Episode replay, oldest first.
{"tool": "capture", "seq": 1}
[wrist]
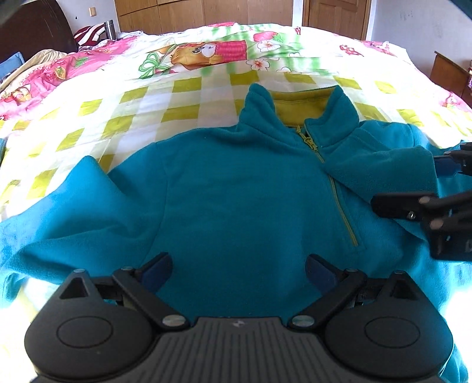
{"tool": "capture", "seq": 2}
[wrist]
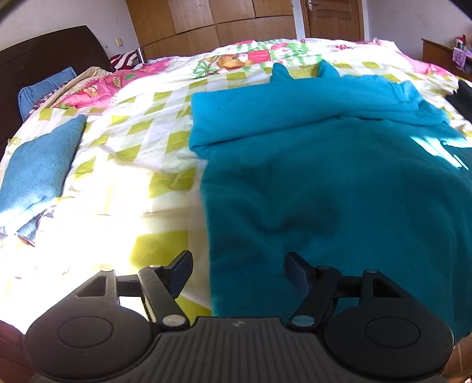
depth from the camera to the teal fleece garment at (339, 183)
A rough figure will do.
Around 0.19m.
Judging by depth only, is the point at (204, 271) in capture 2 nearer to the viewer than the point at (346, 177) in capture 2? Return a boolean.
True
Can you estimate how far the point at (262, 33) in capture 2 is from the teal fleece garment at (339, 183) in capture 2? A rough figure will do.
The distance is about 2.36m.
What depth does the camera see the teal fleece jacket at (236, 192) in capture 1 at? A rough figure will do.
It's roughly 0.20m from the lens.
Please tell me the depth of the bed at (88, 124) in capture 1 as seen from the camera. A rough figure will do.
That's 0.32m.
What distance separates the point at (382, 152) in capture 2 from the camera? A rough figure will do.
Looks like 0.21m.
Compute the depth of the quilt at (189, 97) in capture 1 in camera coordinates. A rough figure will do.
0.34m or so.
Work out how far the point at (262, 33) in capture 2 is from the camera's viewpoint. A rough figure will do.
It's about 1.76m away.
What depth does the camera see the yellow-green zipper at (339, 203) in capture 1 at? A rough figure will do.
It's 0.19m away.
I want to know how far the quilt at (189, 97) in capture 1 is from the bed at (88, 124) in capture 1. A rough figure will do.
About 0.20m.
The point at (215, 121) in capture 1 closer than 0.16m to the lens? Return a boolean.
False
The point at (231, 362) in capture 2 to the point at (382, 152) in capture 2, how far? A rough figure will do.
It's about 0.26m.
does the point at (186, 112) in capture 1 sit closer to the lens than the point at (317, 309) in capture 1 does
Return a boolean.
False
